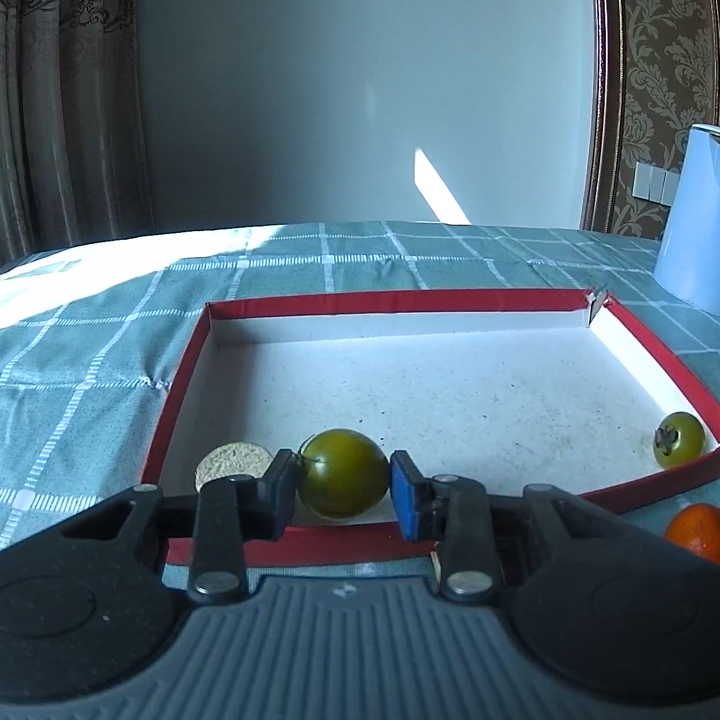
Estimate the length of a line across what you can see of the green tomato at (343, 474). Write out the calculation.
True size ≈ 3.2 cm
Edge pixels: (343, 428), (344, 518)
Apparent size = √((344 - 343)² + (518 - 428)²) = 90 px
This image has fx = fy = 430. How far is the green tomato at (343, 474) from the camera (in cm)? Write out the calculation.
Depth = focal length · true size / apparent size = 430 · 3.2 / 90 = 15.3 cm
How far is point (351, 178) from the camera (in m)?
1.033
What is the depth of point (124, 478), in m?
0.194
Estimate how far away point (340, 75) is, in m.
0.899
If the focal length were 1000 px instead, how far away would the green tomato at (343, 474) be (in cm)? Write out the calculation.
Depth = focal length · true size / apparent size = 1000 · 3.2 / 90 = 35.6 cm
